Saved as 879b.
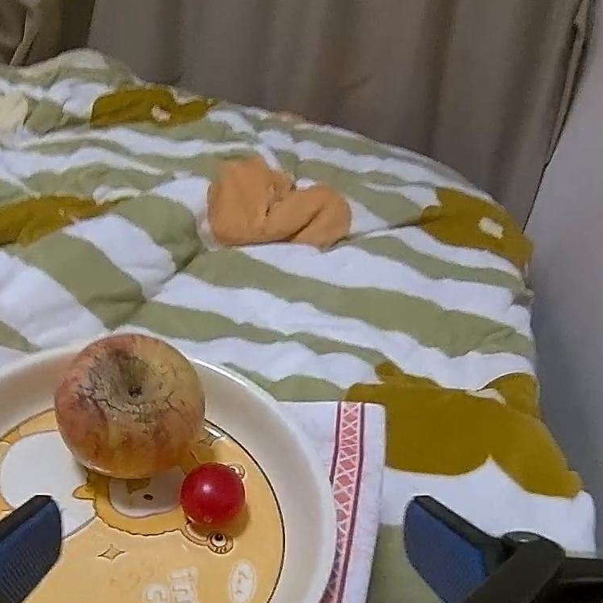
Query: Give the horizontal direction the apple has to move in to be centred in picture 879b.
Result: Right.
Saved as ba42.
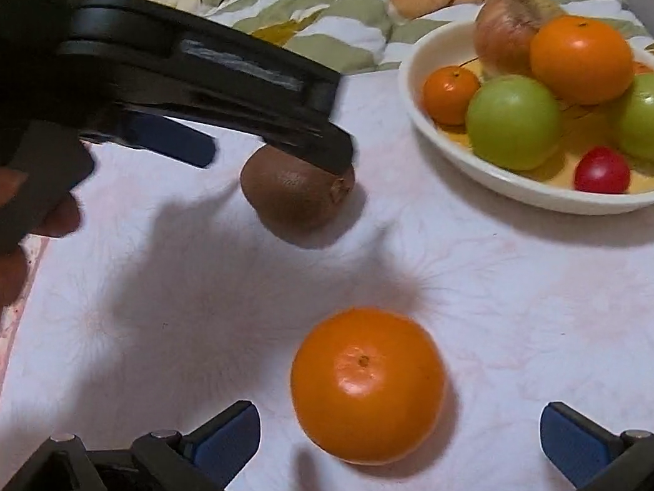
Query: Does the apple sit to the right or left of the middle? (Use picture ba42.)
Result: Right.
